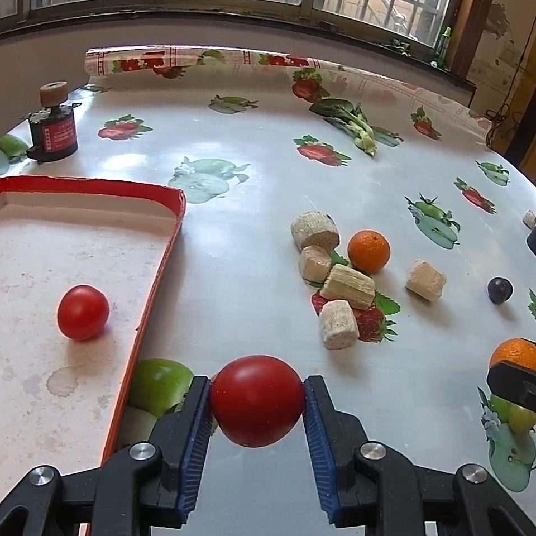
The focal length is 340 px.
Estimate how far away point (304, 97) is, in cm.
56.7
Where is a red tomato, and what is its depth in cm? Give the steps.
Position in the image: (256, 398)
Opposite edges: (223, 432), (289, 366)
Span in the image = √((289 − 223)² + (432 − 366)²) = 93 px
Real span ≈ 3.1 cm
Distance from the camera = focal length × real span / span in the image = 340 × 3.1 / 93 = 11.3 cm
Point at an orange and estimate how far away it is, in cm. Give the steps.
Position in the image: (368, 247)
Opposite edges: (359, 231), (378, 270)
Span in the image = √((378 − 359)² + (270 − 231)²) = 43 px
Real span ≈ 3.6 cm
Distance from the camera = focal length × real span / span in the image = 340 × 3.6 / 43 = 28.5 cm
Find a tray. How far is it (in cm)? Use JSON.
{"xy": [27, 398], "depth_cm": 16.4}
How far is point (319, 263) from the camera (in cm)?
25.2
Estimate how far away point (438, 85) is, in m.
1.10
